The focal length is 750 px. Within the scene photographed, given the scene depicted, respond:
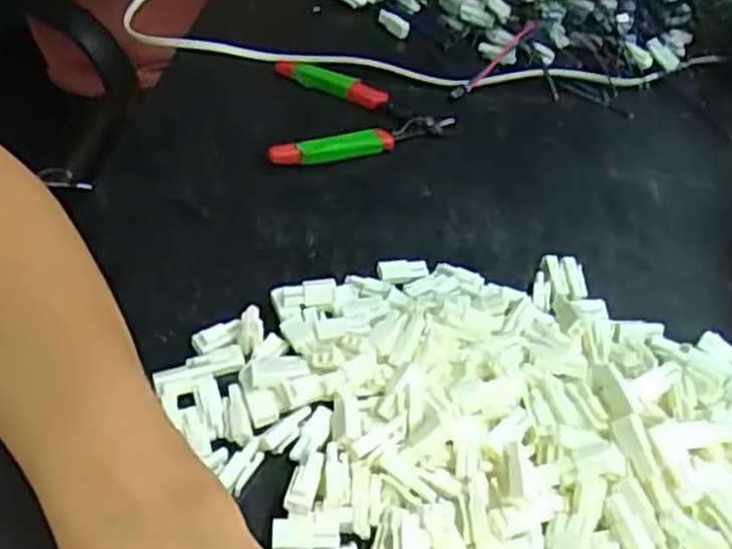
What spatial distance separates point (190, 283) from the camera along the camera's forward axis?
367 millimetres

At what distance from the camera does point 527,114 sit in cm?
50.8

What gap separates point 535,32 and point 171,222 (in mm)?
305

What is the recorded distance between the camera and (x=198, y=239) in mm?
386

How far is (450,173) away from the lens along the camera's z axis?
0.444 meters

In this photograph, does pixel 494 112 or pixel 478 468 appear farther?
pixel 494 112

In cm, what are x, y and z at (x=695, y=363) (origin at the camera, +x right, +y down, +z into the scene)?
(14.9, 4.0, 35.4)

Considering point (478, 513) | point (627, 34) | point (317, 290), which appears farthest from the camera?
point (627, 34)

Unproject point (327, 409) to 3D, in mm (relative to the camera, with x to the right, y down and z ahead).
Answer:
(-16, 56, 322)

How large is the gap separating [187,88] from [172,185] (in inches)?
4.16

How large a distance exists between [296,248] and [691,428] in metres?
0.200

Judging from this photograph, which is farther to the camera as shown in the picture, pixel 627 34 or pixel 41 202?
pixel 627 34

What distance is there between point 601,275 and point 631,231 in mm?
46

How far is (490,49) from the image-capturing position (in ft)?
1.760

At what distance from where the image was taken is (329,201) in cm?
42.4

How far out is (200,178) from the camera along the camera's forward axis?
1.375 ft

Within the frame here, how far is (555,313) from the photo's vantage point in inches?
14.65

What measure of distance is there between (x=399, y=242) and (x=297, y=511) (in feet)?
0.528

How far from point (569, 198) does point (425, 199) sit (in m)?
0.088

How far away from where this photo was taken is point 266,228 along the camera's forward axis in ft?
1.319

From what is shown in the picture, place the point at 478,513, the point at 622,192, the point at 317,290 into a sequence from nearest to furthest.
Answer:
the point at 478,513, the point at 317,290, the point at 622,192

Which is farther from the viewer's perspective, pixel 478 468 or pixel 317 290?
pixel 317 290

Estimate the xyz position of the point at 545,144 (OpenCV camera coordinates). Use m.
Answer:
(0.116, -0.084, 0.485)
